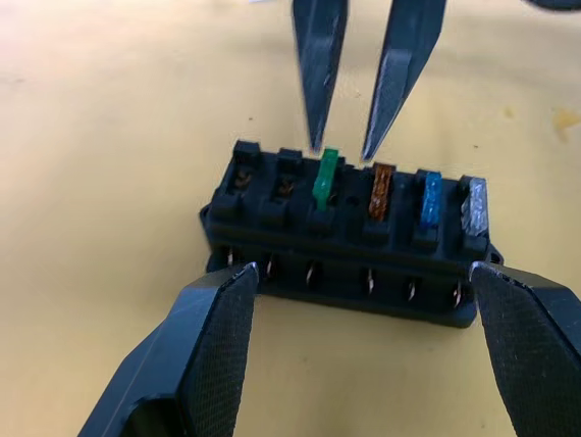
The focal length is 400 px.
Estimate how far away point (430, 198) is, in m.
0.128
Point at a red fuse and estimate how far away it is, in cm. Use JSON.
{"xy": [383, 171], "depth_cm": 13.4}
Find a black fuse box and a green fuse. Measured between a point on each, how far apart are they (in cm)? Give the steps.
Black fuse box: pixel (336, 255), depth ≈ 13.1 cm
Green fuse: pixel (322, 186), depth ≈ 12.9 cm
Offset across the image ≈ 2.3 cm
Depth offset = 13.1 - 12.9 = 0.2 cm
Total distance = √(offset across the image² + depth offset²) = √(2.3² + 0.2²) = 2.3 cm
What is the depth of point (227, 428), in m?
0.074
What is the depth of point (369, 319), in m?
0.144
